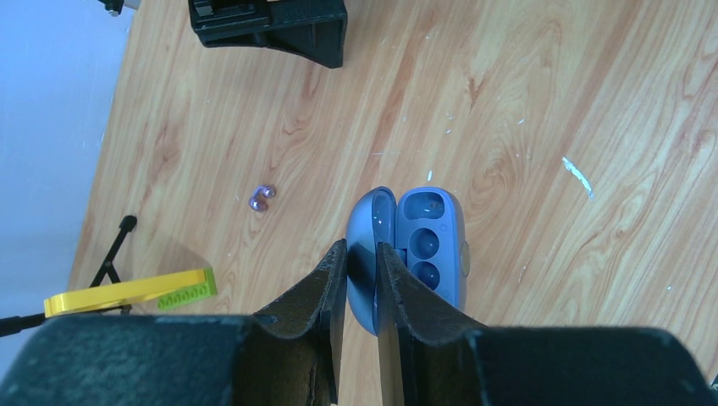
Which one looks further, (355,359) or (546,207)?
(355,359)

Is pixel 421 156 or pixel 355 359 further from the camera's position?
pixel 355 359

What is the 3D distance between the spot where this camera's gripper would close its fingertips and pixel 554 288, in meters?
0.17

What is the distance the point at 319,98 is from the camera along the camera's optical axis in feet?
1.16

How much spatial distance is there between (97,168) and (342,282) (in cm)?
59.0

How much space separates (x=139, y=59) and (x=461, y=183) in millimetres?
477

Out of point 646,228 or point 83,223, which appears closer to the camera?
point 646,228

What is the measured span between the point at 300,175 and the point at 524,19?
0.760 ft

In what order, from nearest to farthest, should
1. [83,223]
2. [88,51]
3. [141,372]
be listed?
[141,372] < [88,51] < [83,223]

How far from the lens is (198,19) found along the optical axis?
0.23 meters

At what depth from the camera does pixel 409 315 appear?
0.253 ft

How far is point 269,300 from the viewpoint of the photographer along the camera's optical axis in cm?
37.7

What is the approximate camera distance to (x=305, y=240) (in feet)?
1.17

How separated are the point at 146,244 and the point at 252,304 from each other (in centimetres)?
19.8

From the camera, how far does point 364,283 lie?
137 mm

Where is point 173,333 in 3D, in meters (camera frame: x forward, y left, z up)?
(0.034, 0.018, -0.012)

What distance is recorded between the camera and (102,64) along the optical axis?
504 millimetres

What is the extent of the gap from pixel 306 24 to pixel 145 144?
1.145 ft

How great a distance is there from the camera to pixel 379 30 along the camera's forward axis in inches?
12.80

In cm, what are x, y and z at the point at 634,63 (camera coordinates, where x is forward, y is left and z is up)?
(23.6, -17.5, 9.3)

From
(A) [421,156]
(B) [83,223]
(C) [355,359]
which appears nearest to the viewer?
(A) [421,156]

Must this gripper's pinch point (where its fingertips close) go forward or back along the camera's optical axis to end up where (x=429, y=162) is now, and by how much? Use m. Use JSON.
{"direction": "forward", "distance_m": 0.151}

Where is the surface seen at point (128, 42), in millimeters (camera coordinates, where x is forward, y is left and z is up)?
(511, 335, 231)

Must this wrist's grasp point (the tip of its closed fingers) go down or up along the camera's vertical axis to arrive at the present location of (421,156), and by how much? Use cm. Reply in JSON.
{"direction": "up", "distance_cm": 5.8}

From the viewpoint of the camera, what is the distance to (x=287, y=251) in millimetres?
368

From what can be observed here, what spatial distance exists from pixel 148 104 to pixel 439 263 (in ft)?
1.61

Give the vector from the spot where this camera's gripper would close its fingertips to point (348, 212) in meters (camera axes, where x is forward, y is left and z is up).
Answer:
(0.186, 0.014, 0.012)
